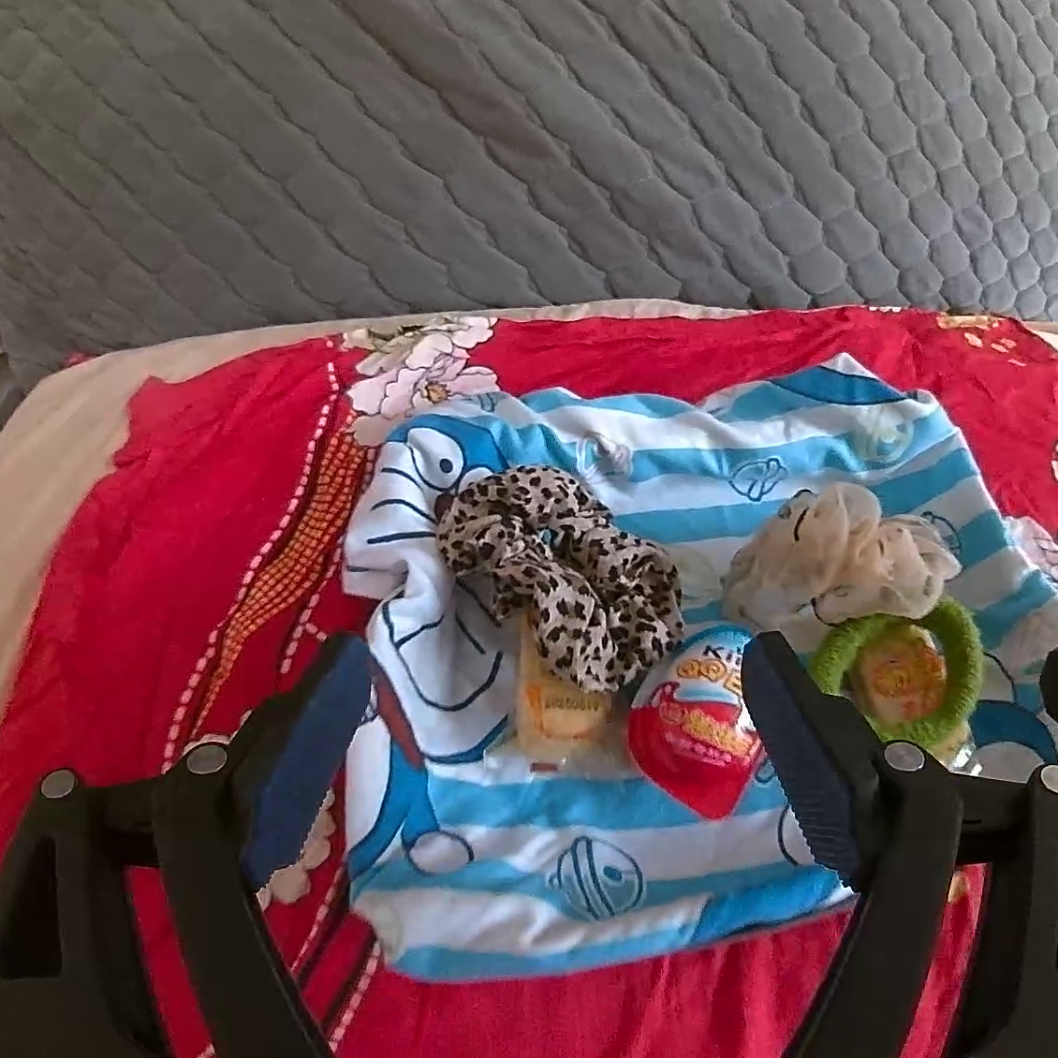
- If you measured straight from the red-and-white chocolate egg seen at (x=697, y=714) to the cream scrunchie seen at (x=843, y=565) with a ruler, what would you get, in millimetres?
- They're about 83 millimetres apart.
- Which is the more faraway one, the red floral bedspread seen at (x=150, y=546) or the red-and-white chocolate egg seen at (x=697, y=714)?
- The more distant is the red floral bedspread.
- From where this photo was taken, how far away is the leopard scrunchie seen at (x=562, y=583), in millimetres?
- Around 209 millimetres.
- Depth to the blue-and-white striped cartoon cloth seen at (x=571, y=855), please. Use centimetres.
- Around 18.8 centimetres.
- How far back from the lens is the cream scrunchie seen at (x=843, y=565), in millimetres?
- About 209 millimetres.
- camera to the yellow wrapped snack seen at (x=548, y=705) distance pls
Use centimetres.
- About 21.0 centimetres from the camera.
